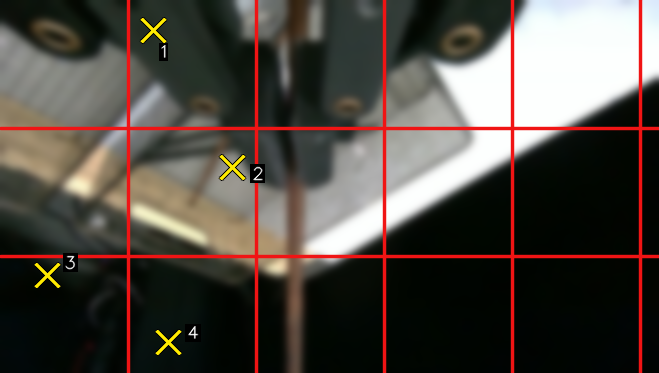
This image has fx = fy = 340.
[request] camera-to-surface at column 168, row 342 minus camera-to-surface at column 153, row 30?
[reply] 101.3 centimetres
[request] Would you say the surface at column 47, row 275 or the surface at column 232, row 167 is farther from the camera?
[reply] the surface at column 47, row 275
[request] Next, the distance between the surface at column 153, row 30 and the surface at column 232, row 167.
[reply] 28.3 centimetres
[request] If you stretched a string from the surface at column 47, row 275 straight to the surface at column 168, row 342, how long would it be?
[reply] 62.2 centimetres
